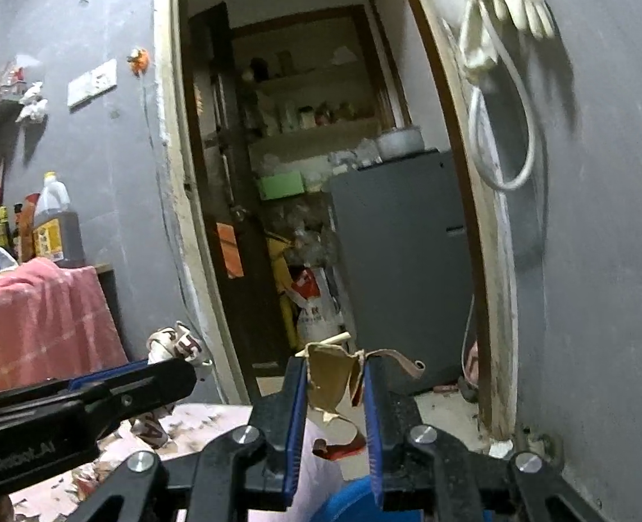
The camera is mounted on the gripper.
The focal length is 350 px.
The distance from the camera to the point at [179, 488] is 6.3 centimetres.
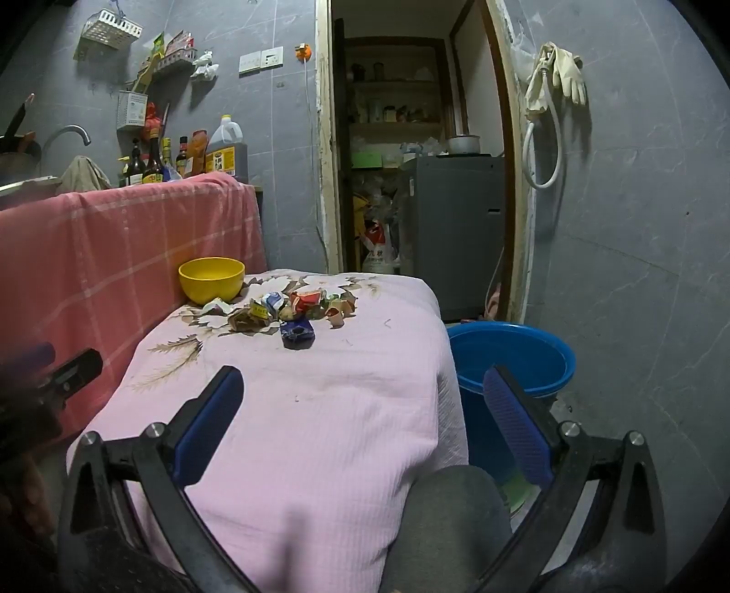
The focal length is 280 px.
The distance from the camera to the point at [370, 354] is 31.6 centimetres.
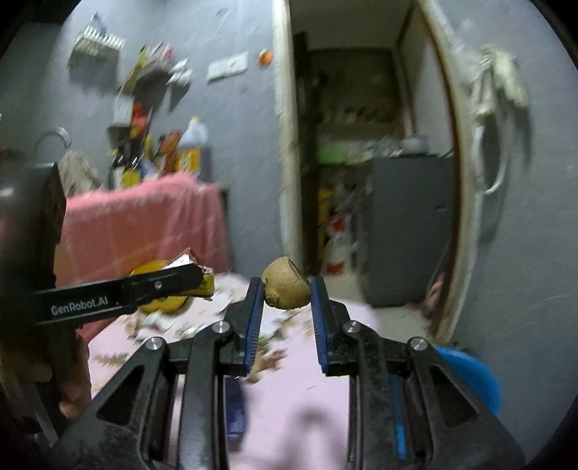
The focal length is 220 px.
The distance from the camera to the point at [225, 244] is 76.7 centimetres.
